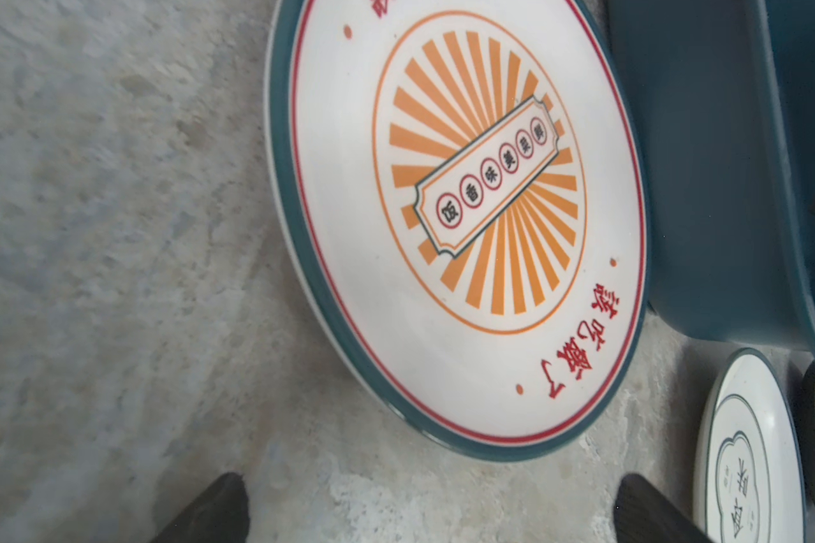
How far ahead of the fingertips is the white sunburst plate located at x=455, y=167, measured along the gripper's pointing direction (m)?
0.086 m.

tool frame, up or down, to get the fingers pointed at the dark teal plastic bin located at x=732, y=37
Up.

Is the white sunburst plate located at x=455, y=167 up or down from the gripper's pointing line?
Up.

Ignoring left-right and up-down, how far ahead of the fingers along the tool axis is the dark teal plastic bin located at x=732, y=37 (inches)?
5.4 in.

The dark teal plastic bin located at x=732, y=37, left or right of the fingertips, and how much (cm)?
12.5 cm right.

